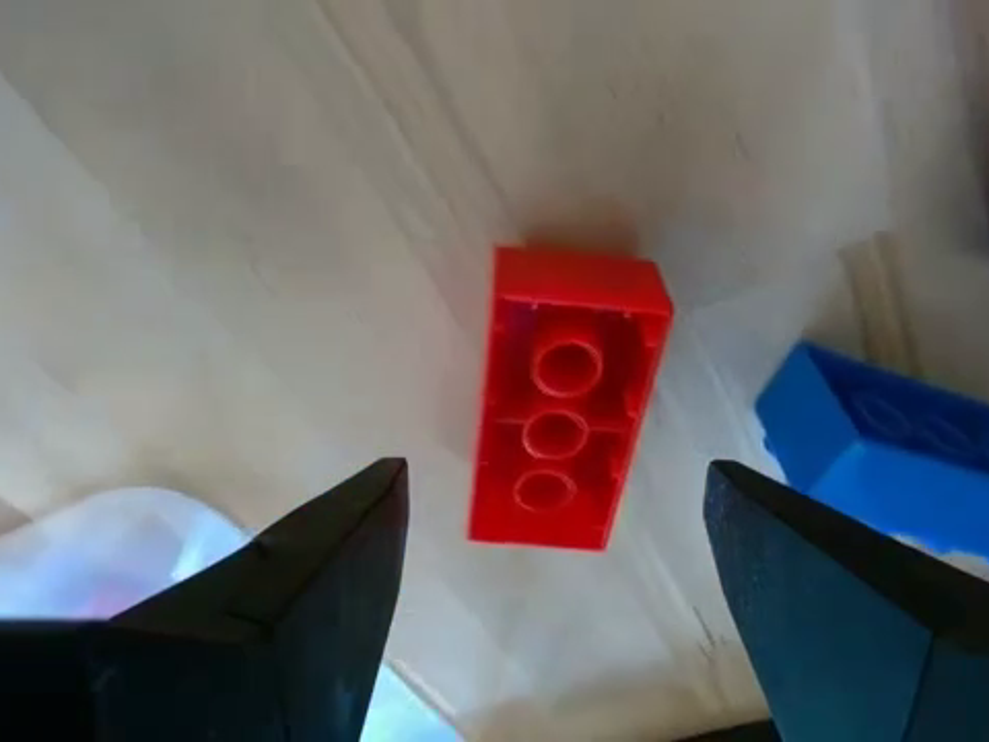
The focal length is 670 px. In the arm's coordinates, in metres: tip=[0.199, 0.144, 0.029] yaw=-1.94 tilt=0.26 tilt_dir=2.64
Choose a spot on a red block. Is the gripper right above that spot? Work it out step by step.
Red block: pixel (561, 396)
Where the gripper would land: (566, 411)
Error right in the image ≈ -0.001 m
Error up in the image ≈ 0.003 m
Image right, in the arm's axes = (cos(yaw), sin(yaw)) = (cos(-1.94), sin(-1.94)) = (-0.361, -0.933)
Image up, in the arm's axes = (-sin(yaw), cos(yaw)) = (0.933, -0.361)
Move = error right × image right + error up × image up = -0.001 × (-0.361, -0.933) + 0.003 × (0.933, -0.361) = (0.003, 0.000) m
Goal = tip + move = (0.199, 0.144) + (0.003, 0.000) = (0.202, 0.144) m
Length of the move = √(0.003² + 0.000²) = 0.003 m
Lined up (within 0.02 m)? 0.003 < 0.02, so yes
